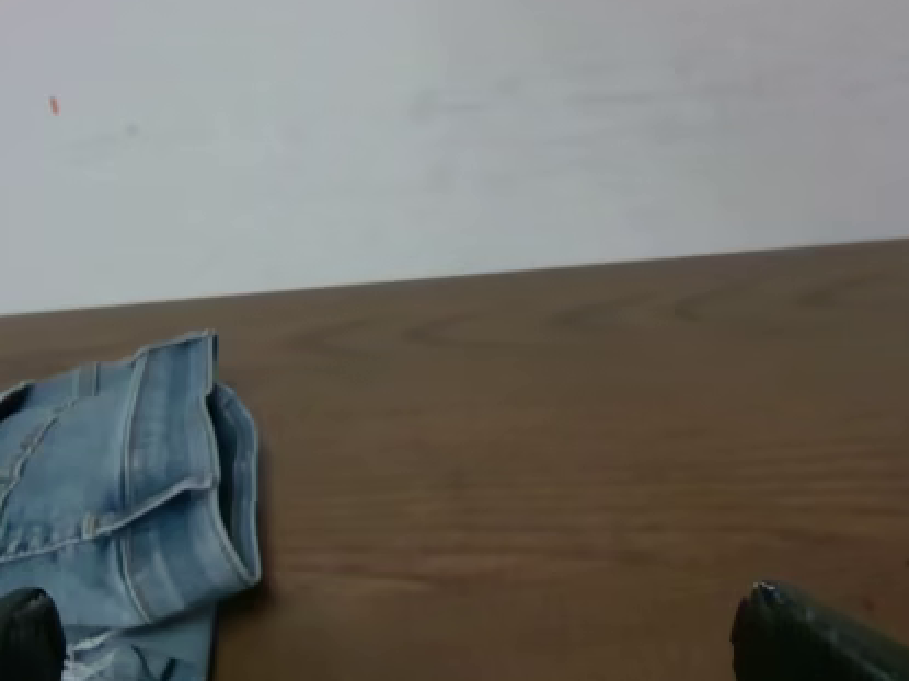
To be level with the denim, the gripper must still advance 168 mm.
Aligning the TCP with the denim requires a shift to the left.
